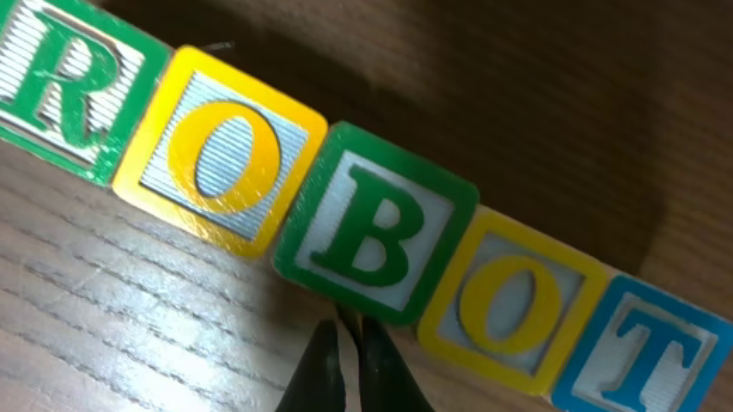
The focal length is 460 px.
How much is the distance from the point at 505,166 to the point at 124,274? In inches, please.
Between the point at 505,166 and the point at 124,274, the distance is 4 in.

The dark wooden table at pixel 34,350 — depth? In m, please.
From where the picture was taken, the dark wooden table at pixel 34,350 is about 0.11 m away.

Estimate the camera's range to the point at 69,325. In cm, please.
Looking through the camera, the point at 69,325 is about 11 cm away.

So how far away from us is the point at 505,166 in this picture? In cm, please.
Measured from the camera, the point at 505,166 is 12 cm away.

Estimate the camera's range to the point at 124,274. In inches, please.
From the viewpoint of this photo, the point at 124,274 is 4 in away.

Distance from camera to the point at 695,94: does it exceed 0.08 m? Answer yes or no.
Yes

